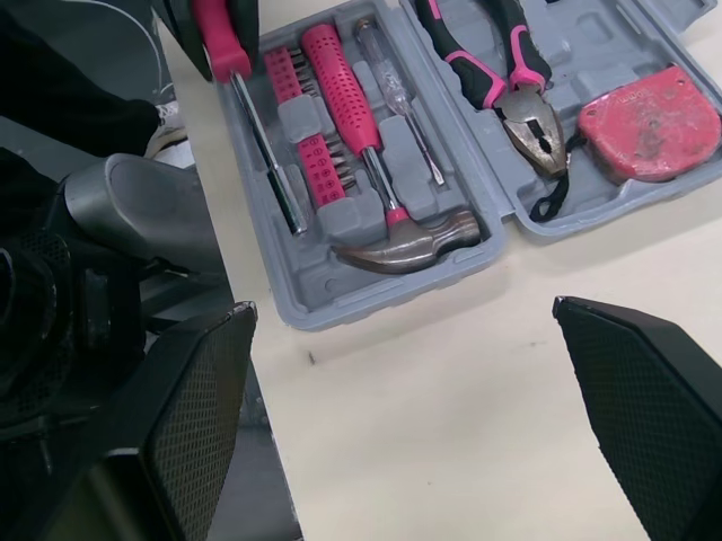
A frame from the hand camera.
please estimate depth for pixel (207, 342) -> 7 centimeters
What's the spatial distance between the open tool case located at (295, 291) and pixel (403, 251)? -> 6 centimeters
depth of the open tool case located at (295, 291) -> 23 centimeters
